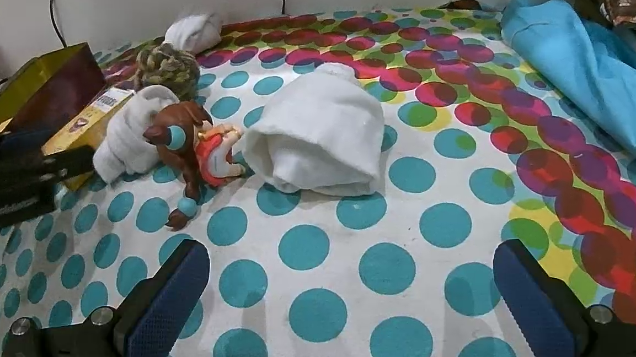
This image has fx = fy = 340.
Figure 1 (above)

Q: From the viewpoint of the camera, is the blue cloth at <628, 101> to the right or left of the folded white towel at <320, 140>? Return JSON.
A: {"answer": "right"}
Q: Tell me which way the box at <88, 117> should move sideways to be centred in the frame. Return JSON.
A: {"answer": "right"}
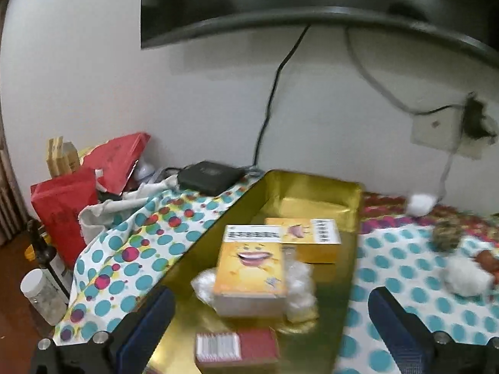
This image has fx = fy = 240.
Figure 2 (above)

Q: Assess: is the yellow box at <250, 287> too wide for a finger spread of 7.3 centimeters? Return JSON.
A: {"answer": false}
